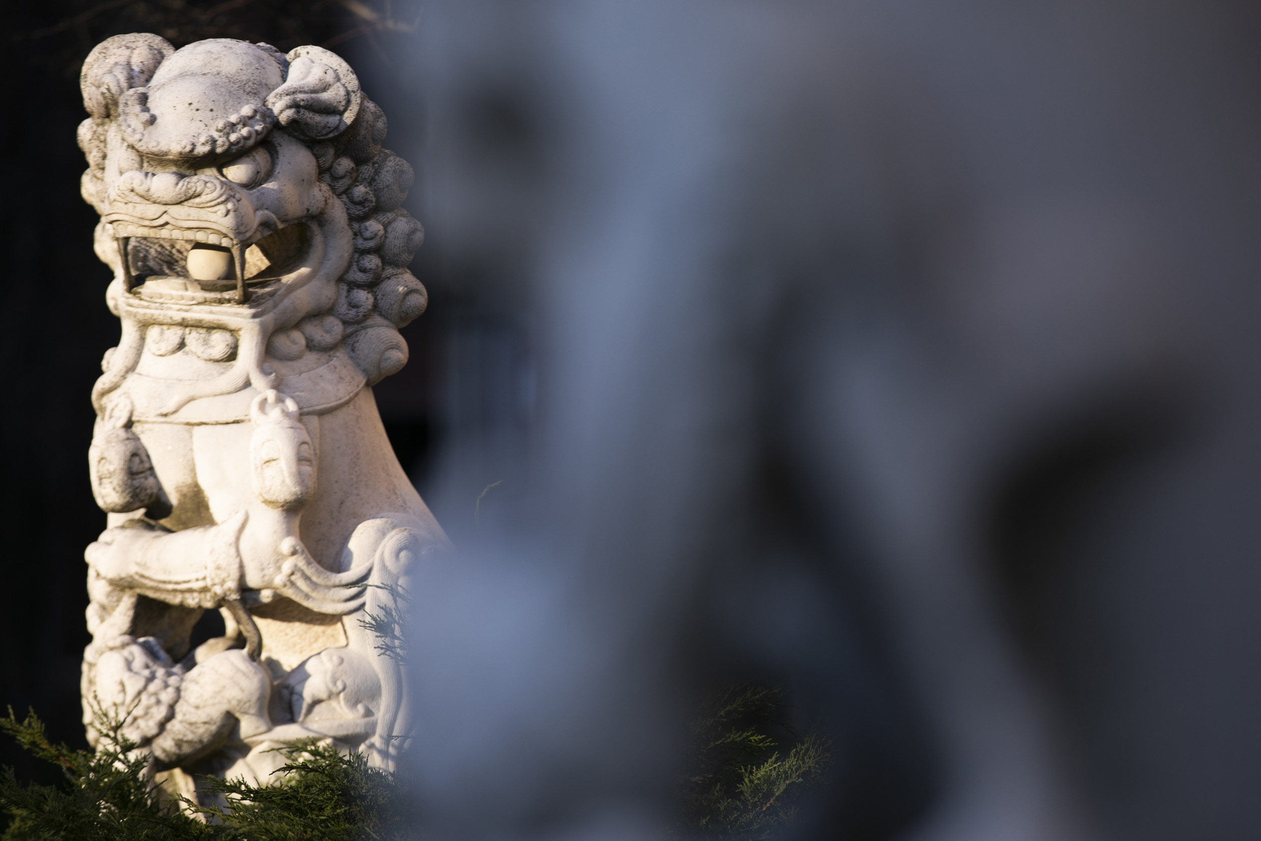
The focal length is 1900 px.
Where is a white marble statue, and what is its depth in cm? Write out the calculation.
Position in the image: (248, 406)
Edge pixels: (236, 41), (255, 778)
Size in the image = sqrt((255 - 236)^2 + (778 - 41)^2) = 737 px
Actual size ≈ 115.0 cm
Distance from the camera = focal length * actual size / size in the image = 1900 * 115.0 / 737 = 296.5 cm
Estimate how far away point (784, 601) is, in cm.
251.6
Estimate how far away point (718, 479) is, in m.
2.512
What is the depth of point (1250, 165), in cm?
213.1
